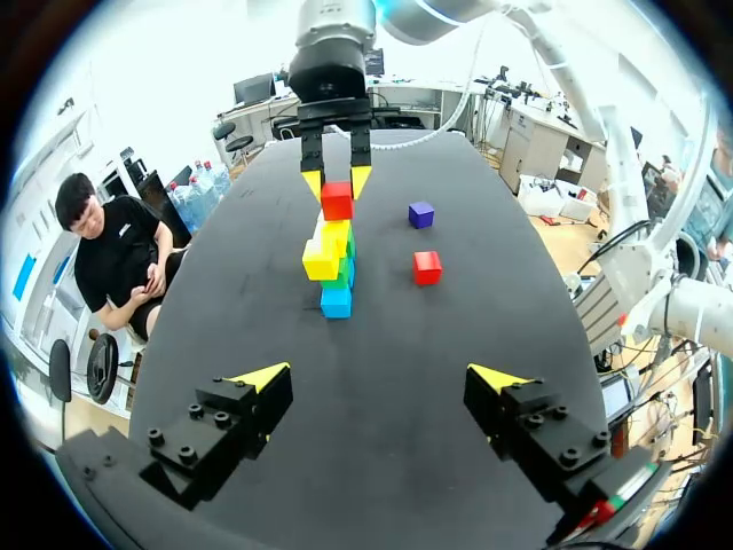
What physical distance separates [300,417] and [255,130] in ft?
11.546

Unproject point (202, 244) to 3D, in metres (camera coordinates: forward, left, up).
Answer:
(0.388, 0.353, 0.071)

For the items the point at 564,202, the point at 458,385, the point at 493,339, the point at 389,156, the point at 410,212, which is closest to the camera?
the point at 458,385

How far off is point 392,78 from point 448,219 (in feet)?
8.578

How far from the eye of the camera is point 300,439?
199mm

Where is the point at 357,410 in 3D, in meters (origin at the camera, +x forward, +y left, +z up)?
(0.219, 0.020, -0.133)

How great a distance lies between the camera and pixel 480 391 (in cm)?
8.6

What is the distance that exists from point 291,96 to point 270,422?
109.08 inches

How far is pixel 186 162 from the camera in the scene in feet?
5.534

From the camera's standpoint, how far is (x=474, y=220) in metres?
0.392

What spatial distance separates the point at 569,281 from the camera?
509mm

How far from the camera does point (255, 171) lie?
22.27 inches

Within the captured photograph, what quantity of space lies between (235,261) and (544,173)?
228.1 centimetres

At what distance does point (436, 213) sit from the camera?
40.4 centimetres

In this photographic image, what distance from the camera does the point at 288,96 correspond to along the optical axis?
1.883 meters

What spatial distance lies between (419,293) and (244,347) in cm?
23.5

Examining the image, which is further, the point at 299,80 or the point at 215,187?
the point at 215,187

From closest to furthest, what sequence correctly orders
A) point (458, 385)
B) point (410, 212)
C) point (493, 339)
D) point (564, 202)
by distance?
point (458, 385)
point (493, 339)
point (410, 212)
point (564, 202)

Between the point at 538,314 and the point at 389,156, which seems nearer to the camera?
the point at 538,314

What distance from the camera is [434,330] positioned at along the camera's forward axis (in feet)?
0.893

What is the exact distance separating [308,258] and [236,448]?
0.194m

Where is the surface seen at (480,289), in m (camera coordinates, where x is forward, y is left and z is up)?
(0.304, -0.139, -0.012)

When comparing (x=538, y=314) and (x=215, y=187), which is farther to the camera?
(x=215, y=187)
